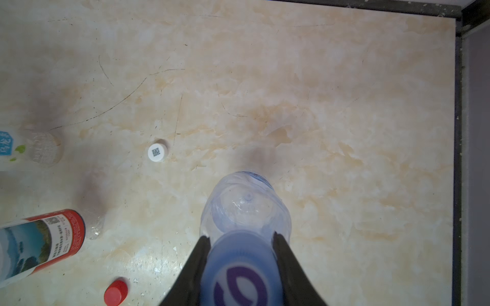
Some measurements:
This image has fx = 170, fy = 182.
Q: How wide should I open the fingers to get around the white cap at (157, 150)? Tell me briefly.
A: About 33 millimeters, judging by the image.
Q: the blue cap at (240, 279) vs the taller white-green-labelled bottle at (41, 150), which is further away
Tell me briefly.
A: the taller white-green-labelled bottle
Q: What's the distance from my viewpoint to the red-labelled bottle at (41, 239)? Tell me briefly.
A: Approximately 203 millimeters.
